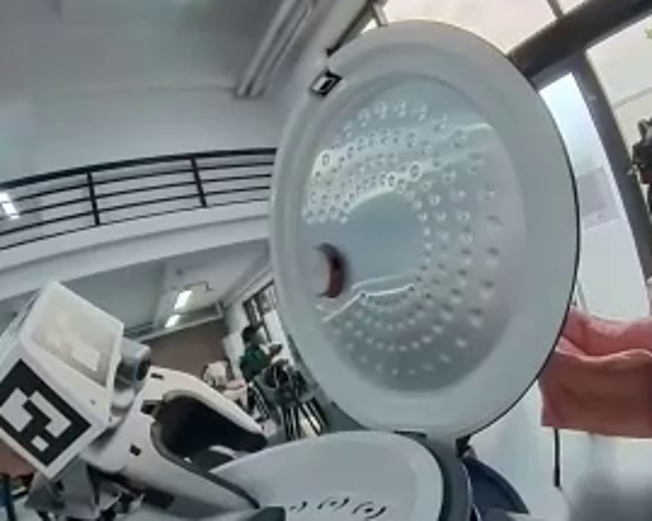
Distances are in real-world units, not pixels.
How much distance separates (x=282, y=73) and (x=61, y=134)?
3.051m

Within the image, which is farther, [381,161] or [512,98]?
[381,161]

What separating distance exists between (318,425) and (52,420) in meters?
3.876

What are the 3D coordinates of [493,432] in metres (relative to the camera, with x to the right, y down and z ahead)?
(1.091, 1.106, 2.067)

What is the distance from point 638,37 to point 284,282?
10.299 feet

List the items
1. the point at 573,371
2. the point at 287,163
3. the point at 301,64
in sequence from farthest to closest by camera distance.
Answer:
the point at 301,64, the point at 573,371, the point at 287,163

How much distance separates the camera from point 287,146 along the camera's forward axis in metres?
0.301

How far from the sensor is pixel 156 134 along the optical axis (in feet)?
15.810

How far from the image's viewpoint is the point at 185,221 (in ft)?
14.018

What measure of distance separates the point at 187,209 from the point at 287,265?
15.079 feet

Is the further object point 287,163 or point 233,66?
point 233,66

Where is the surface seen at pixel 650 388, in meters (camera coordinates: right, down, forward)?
(1.161, 0.413, 0.961)

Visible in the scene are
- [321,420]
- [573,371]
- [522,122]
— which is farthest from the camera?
[321,420]

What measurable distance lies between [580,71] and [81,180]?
5142 millimetres

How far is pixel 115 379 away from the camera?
0.217 metres

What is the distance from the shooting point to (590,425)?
1.135 m

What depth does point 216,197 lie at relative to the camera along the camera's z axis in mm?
4884

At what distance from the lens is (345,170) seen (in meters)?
0.258

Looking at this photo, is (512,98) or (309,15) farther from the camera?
(309,15)

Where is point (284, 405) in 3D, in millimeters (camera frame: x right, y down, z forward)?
(-416, 1359, 3312)

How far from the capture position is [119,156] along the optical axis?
176.90 inches

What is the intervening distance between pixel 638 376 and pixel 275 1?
5876 millimetres

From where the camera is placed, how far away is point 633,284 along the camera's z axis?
2.185 m
